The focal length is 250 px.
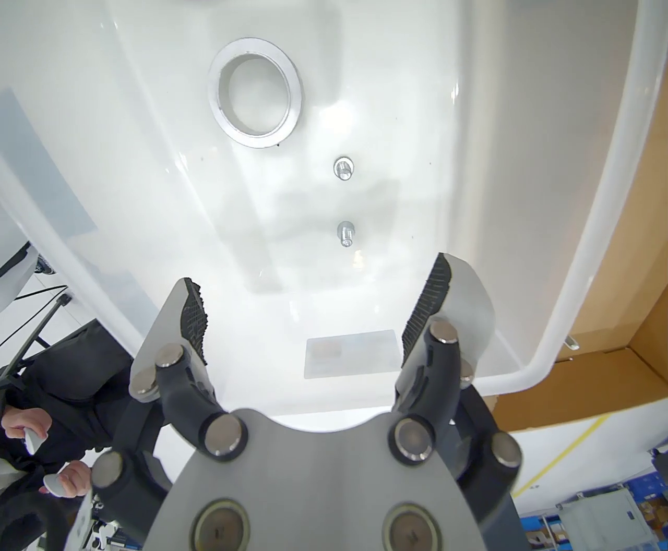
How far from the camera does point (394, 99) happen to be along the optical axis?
0.442 feet

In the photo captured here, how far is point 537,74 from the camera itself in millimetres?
98

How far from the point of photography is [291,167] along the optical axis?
0.519 ft

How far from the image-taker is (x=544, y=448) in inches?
85.12

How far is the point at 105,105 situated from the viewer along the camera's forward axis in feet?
0.47

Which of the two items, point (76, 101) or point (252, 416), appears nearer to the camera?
point (252, 416)

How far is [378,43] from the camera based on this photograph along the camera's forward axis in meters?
0.12

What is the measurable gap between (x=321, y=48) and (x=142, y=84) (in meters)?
0.10

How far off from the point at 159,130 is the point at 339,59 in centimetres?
11.3

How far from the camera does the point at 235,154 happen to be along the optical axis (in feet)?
0.51

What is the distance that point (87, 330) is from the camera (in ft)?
2.51

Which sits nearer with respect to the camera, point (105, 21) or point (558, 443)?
point (105, 21)

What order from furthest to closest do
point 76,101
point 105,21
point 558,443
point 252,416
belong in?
point 558,443
point 76,101
point 105,21
point 252,416

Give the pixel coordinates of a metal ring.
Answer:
(255,93)

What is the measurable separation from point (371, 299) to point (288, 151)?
0.453 ft

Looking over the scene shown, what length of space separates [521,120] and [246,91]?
0.14m

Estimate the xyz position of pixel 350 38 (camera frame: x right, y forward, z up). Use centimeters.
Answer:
(1.6, 12.0, 11.3)

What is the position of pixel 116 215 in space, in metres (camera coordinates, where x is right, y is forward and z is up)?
(-0.151, 0.184, 0.036)
